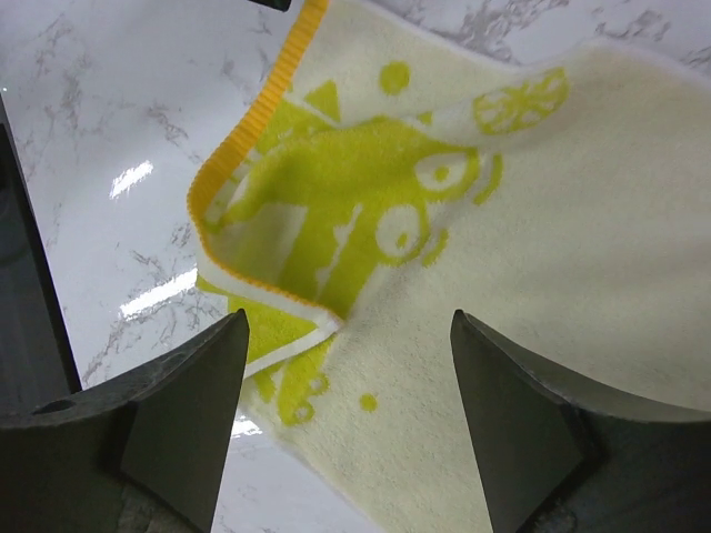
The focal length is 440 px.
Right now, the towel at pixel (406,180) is 84 millimeters from the gripper tips.
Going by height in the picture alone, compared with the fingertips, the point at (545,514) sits lower.
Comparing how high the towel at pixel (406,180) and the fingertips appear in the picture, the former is higher.
